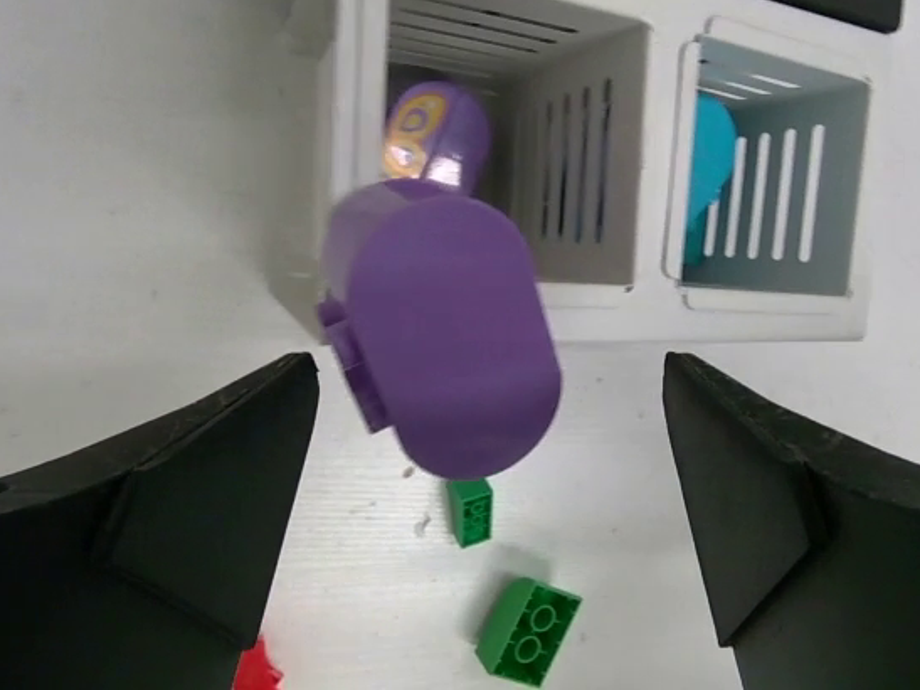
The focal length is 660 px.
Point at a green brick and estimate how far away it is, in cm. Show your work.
Position in the image: (527, 626)
Endpoints: (492, 615), (559, 646)
Size in pixels = √((559 - 492)² + (646 - 615)²) = 74 px
Physical size ≈ 3.7 cm
Distance = focal length × physical size / size in pixels = 660 × 3.7 / 74 = 33.0 cm
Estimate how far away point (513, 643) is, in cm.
31.4
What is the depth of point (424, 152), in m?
0.233
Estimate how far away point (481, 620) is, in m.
0.328
